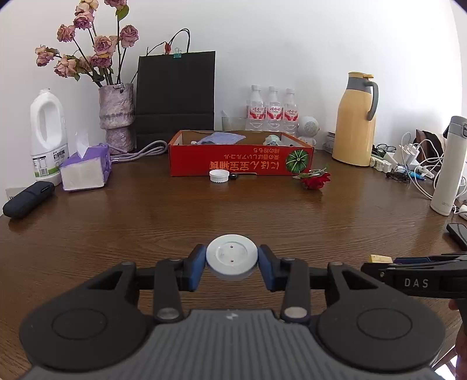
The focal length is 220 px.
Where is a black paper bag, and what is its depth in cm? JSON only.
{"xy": [176, 96], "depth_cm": 59.7}
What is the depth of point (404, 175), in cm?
54.0
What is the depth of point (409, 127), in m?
0.812
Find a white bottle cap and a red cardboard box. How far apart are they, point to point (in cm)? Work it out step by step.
White bottle cap: at (218, 176), depth ≈ 43.0 cm
Red cardboard box: at (242, 165), depth ≈ 46.5 cm
Offset across the image ≈ 5.6 cm
Depth offset = 46.5 - 43.0 = 3.5 cm
Distance = √(offset across the image² + depth offset²) = √(5.6² + 3.5²) = 6.6 cm
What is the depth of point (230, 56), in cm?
64.9
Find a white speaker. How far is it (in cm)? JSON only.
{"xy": [309, 128], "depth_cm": 71.1}
